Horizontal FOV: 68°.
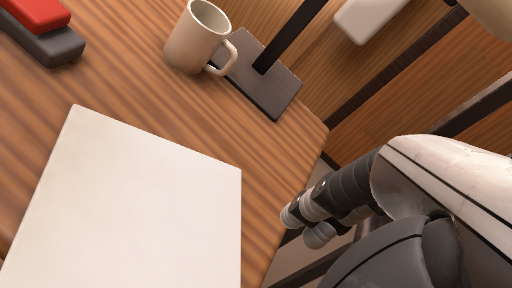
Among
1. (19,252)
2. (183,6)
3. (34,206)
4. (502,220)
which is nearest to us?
(502,220)

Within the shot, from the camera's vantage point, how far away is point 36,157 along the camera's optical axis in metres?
0.399

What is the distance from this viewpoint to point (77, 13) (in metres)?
0.555

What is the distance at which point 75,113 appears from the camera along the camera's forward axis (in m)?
0.448

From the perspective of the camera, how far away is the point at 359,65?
71.18 inches

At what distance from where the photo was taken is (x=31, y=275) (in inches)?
12.97

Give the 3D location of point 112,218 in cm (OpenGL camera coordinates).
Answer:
(-15.1, -7.8, -40.1)

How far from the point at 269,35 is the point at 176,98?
141.8cm

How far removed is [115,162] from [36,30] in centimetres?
18.0

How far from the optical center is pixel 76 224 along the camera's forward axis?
0.376 m

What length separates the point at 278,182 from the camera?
602mm

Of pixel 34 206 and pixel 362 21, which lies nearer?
pixel 34 206

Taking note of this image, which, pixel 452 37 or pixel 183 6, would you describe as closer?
pixel 183 6

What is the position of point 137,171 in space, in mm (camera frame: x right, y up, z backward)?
(-140, -33, -452)

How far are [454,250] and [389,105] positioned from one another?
1818 millimetres

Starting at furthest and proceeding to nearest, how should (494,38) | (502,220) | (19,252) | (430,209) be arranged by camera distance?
(494,38) > (19,252) > (430,209) > (502,220)

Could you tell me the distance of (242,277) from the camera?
18.22 inches

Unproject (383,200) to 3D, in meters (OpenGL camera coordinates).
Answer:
(0.037, -0.017, -0.112)

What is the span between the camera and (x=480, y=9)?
18.02 inches

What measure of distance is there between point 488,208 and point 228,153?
51.0 cm

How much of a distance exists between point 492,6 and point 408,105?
1.368 m

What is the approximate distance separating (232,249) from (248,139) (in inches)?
8.06
